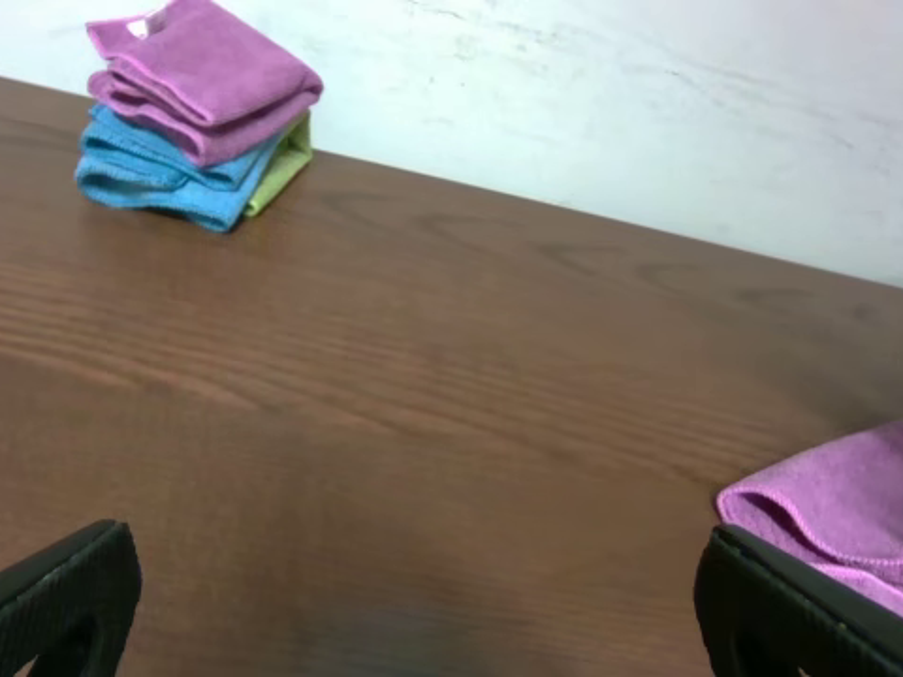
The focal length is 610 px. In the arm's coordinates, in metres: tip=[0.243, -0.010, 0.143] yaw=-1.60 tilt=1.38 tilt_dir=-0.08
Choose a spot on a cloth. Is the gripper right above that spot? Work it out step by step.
Cloth: at (883, 506)
Spot straight below the gripper: below the picture
Offset right in the picture ≈ 0.328 m
Offset up in the picture ≈ 0.173 m
Picture right, in the arm's axes = (cos(yaw), sin(yaw)) = (cos(-1.60), sin(-1.60)) = (-0.029, -1.000)
Picture up, in the arm's axes = (-sin(yaw), cos(yaw)) = (1.000, -0.029)
Move = offset right × picture right + offset up × picture up = 0.328 × (-0.029, -1.000) + 0.173 × (1.000, -0.029) = (0.163, -0.333) m
New position = tip + move = (0.243, -0.010) + (0.163, -0.333) = (0.406, -0.343) m
Distance to move = √(0.163² + (-0.333)²) = 0.371 m
Lined up (within 0.02 m)? 0.371 ≥ 0.02, so no
